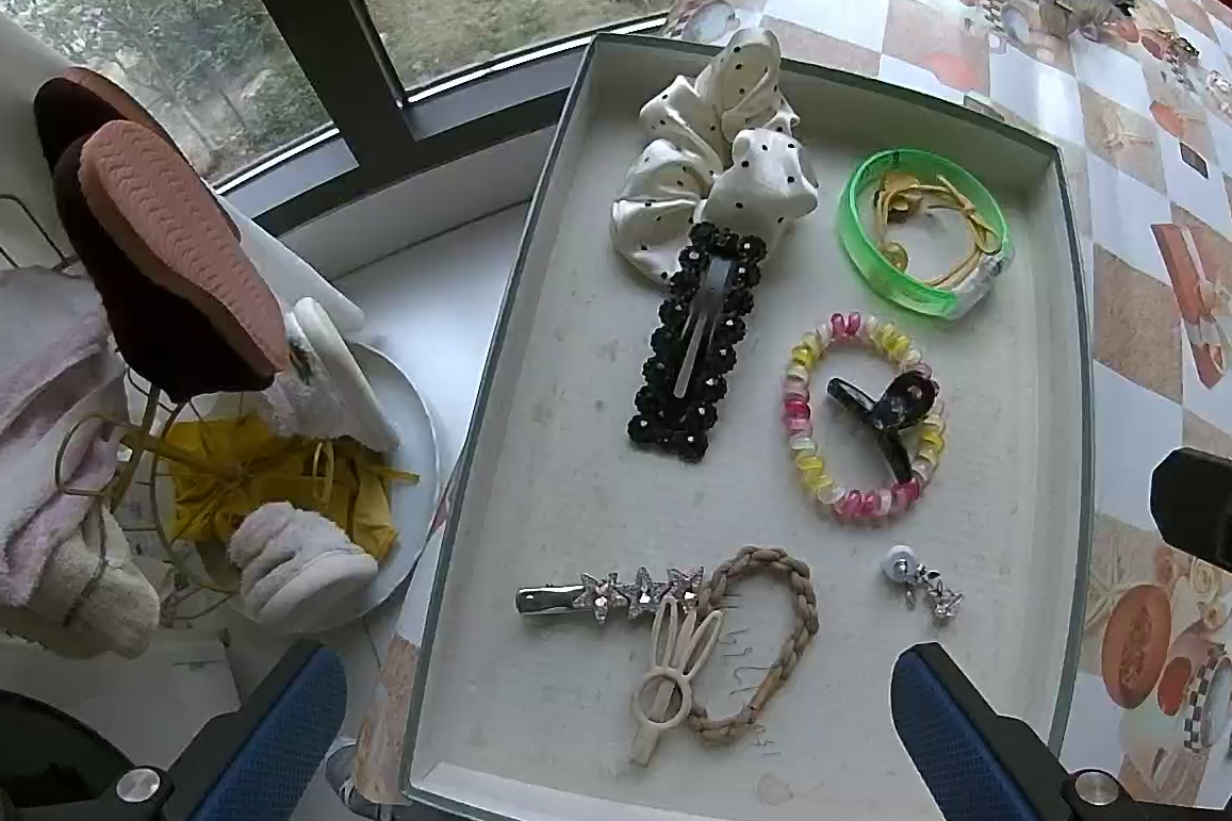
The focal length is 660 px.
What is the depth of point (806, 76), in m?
0.230
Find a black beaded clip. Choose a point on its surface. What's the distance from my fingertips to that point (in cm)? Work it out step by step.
Where the fingertips would meet: at (616, 629), depth ≈ 13.1 cm
Black beaded clip: at (706, 304), depth ≈ 21.8 cm
Forward = object depth - fingertip depth = 21.8 - 13.1 = 8.7 cm
Right of the fingertips ≈ 3.0 cm
Down from the fingertips ≈ -8.7 cm
Total distance = √(forward² + right² + down²) = √(8.7² + 3.0² + (-8.7)²) = 12.7 cm
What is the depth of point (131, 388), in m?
0.379
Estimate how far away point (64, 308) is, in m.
0.341
